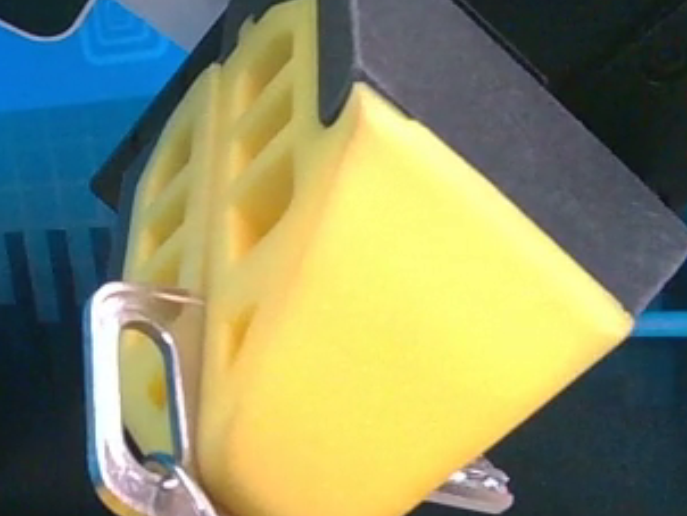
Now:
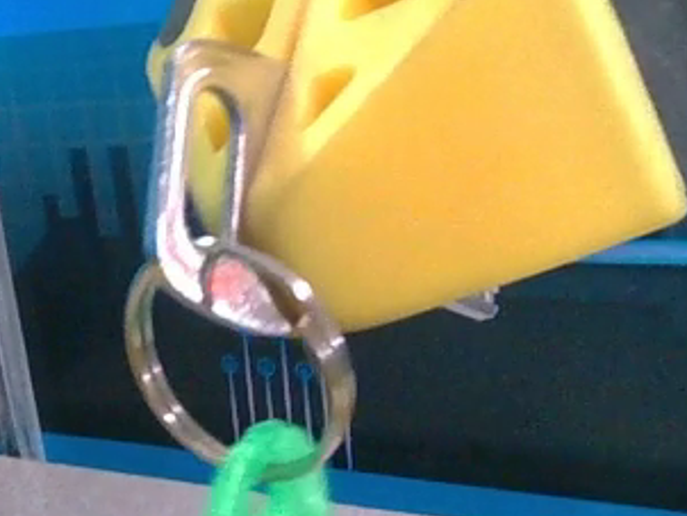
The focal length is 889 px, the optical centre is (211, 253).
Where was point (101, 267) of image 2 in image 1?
[39, 355]
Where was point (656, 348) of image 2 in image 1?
[612, 423]
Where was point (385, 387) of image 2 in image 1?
hidden
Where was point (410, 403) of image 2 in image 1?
hidden
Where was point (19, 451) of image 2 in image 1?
out of view
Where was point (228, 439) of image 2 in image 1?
out of view
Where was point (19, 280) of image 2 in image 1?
out of view
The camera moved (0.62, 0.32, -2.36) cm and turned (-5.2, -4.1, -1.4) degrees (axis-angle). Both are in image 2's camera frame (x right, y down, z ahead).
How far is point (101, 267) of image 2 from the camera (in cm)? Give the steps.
Match in image 1: (39, 355)
Lens distortion: small
Without the rotation = (39, 355) rotated by (5.2, 4.1, 1.4) degrees = (104, 270)
Disparity in x = 104 - 101 = 3 px, too small to triangulate
Estimated depth ≈ 85.3 cm
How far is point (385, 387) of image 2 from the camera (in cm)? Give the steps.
Match in image 1: hidden, so can't triangulate
Estimated depth ≈ 76.8 cm
